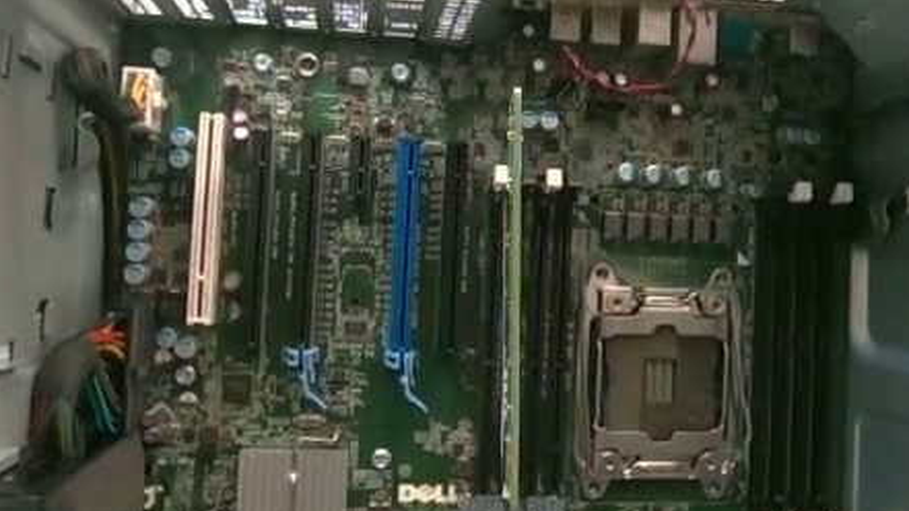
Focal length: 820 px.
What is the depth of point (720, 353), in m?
0.364
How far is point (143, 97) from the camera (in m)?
0.313
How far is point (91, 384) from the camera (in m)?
0.292
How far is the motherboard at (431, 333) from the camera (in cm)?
36.0
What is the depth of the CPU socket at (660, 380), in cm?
36.0
